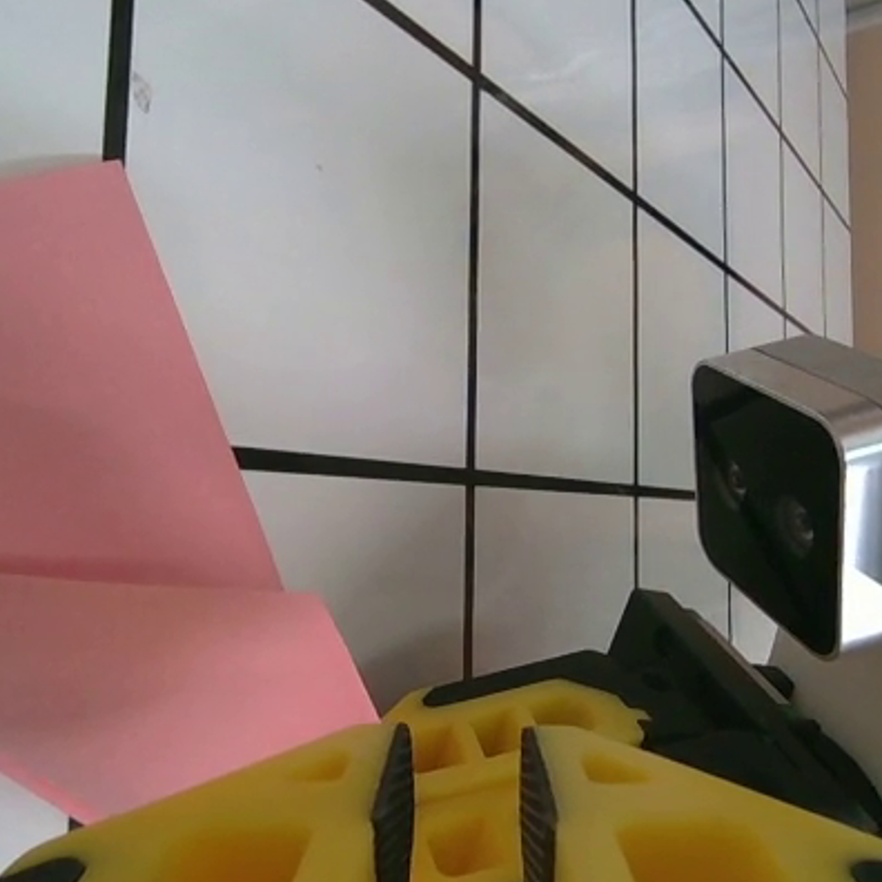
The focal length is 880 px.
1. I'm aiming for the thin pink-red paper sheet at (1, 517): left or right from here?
left
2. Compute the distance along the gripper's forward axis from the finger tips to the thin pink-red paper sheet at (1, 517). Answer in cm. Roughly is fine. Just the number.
3
